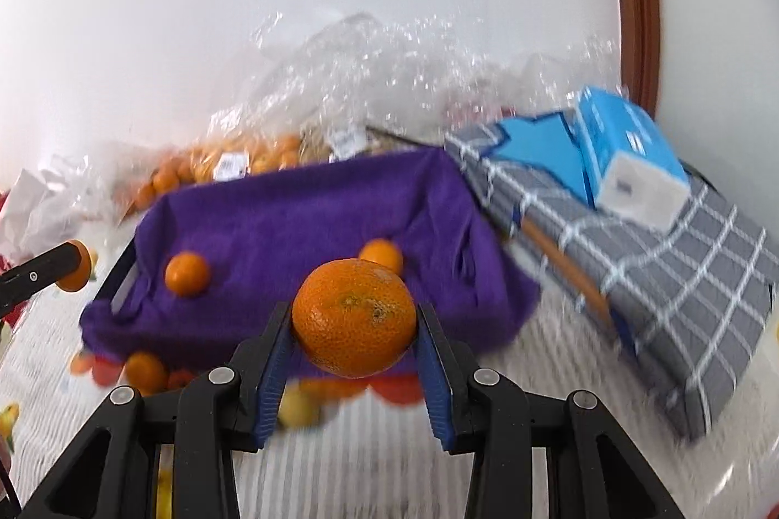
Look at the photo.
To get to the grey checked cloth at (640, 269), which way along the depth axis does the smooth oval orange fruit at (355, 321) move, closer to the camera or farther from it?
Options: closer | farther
farther

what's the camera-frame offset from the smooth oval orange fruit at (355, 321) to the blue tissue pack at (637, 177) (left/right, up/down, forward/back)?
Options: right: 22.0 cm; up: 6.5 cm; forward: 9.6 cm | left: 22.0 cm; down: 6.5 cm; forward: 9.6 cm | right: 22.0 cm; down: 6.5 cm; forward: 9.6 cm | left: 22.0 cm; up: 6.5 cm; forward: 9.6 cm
right: 22.0 cm; up: 6.5 cm; forward: 9.6 cm

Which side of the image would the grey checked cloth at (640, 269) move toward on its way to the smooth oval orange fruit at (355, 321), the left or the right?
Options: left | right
left

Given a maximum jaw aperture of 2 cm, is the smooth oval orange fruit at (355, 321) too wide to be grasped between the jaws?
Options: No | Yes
Yes

